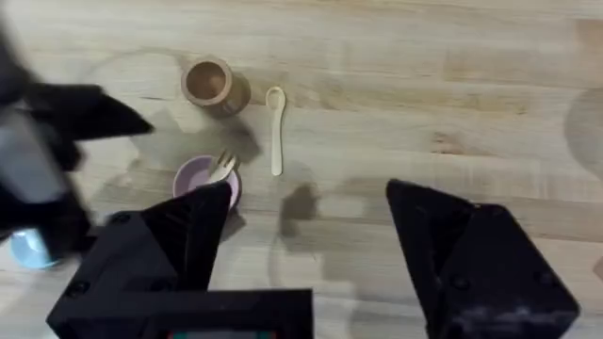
For this image, determine the depth of the spot at x=245, y=186.
(1) 0.788m (2) 0.423m (3) 0.226m
Answer:
(2)
Give the depth of the spot at x=343, y=90 relative to the camera.
(1) 0.201m (2) 0.922m (3) 0.431m (4) 0.094m
Answer:
(3)
How far is the spot at x=124, y=95 from me, looking through this camera?
(1) 0.686m (2) 0.443m (3) 1.645m (4) 1.062m
Answer:
(2)
Is the spot at x=237, y=232 less than 0.19m from the camera?
(1) No (2) Yes
Answer:
(1)
How far away does the spot at x=325, y=72 sit from the point where this was shot?
(1) 0.434m (2) 0.816m (3) 1.533m
Answer:
(1)
How far is it from the spot at x=343, y=90 over to the spot at x=124, y=95?
(1) 0.280m (2) 0.153m
Answer:
(1)
What's the range from the camera to the spot at x=337, y=247?
(1) 0.715m (2) 0.410m (3) 0.134m (4) 0.235m
Answer:
(2)
Tell me the distance from the camera to the spot at x=220, y=135.
(1) 0.432m (2) 0.210m
Answer:
(1)
